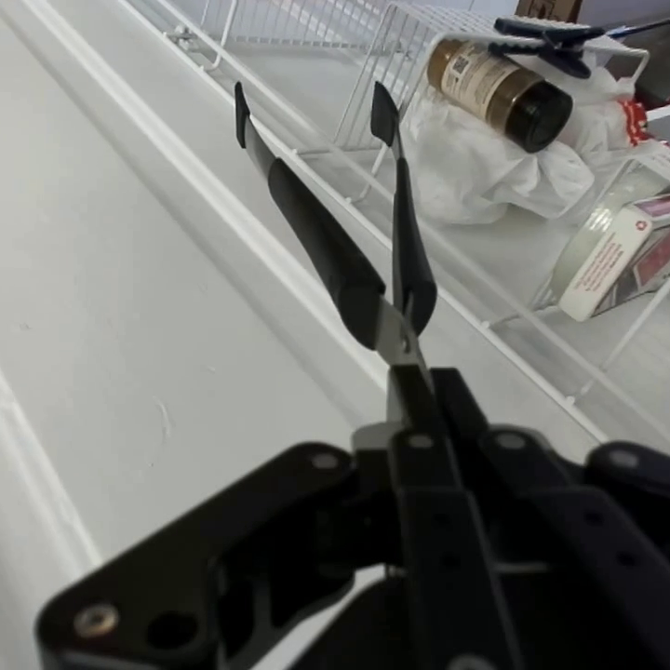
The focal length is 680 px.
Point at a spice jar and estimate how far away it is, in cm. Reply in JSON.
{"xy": [497, 88], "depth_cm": 46.5}
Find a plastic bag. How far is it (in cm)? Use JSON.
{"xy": [484, 177], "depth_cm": 47.2}
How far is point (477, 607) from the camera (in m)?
0.078
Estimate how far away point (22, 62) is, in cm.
50.4
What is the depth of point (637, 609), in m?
0.077
